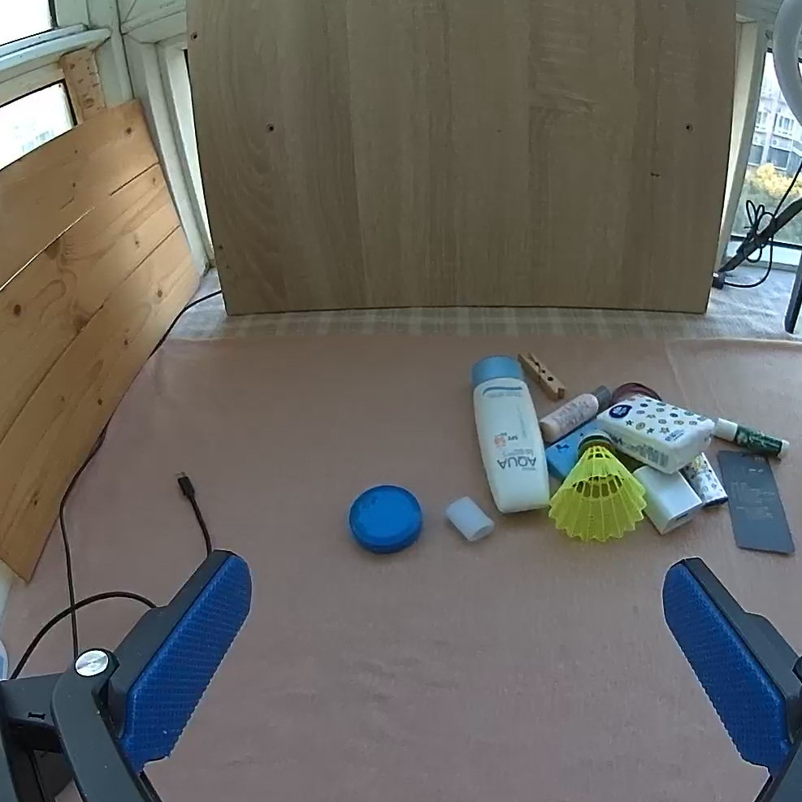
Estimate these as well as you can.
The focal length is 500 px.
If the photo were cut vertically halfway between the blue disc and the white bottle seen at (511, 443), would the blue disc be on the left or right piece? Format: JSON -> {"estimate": "left"}
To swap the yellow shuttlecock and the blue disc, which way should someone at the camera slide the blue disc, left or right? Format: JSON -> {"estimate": "right"}
